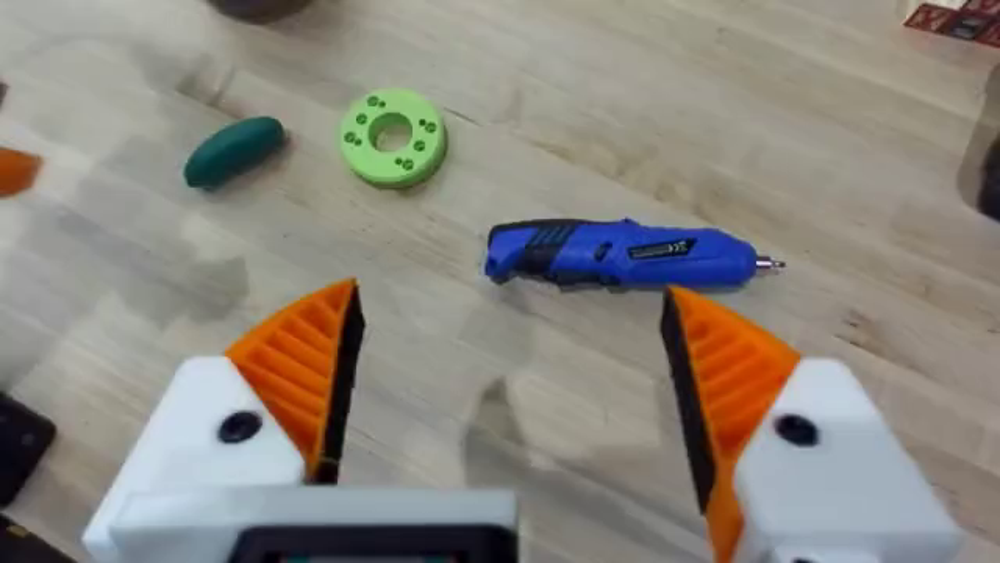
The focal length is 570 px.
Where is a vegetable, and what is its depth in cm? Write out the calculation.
Location: (235, 152)
Endpoints: (183, 177), (282, 123)
Size in the image = √((282 - 183)² + (177 - 123)²) = 113 px
Actual size ≈ 9.2 cm
Distance from the camera = focal length · actual size / size in the image = 570 · 9.2 / 113 = 46.4 cm
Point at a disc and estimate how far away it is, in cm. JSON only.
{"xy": [396, 139], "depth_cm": 49.9}
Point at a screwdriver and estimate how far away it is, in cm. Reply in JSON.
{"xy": [627, 255], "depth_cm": 42.2}
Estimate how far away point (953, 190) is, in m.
0.47
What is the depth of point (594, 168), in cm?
48.7
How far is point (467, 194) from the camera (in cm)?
48.7
